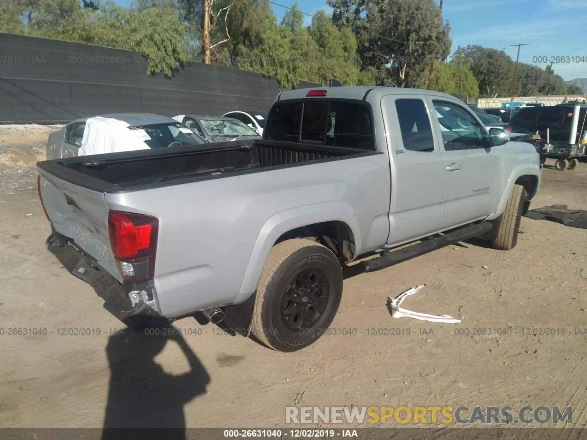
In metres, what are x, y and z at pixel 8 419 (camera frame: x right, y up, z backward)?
(-1.78, -1.25, -2.79)

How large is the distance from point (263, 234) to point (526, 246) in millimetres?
4515

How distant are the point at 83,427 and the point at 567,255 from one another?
566cm

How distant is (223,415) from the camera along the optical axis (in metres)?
2.88

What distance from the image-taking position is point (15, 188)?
8.48m

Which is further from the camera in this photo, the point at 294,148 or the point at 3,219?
the point at 3,219

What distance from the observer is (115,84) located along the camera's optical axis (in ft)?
50.0

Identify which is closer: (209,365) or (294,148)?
(209,365)

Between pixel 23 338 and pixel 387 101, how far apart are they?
12.1 ft

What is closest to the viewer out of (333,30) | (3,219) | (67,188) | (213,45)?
(67,188)

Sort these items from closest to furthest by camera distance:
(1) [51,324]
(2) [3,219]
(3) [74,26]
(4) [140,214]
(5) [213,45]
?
(4) [140,214], (1) [51,324], (2) [3,219], (3) [74,26], (5) [213,45]

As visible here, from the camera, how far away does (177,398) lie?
3.03 metres

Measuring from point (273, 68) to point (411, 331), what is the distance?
2152 cm

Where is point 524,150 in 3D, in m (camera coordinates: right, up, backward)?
(2.81, 0.85, -5.43)

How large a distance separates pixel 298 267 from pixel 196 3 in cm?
2544

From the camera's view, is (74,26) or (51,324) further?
(74,26)

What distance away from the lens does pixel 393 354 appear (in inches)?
140

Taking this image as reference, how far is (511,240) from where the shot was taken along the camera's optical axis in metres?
5.64

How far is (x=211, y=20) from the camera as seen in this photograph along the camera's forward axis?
2406 cm

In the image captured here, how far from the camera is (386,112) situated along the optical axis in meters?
3.91

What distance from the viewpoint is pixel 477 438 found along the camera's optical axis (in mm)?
2705

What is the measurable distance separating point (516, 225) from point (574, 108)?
8.64 metres

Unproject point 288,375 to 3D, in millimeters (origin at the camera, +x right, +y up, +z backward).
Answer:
(-37, -1144, -3287)
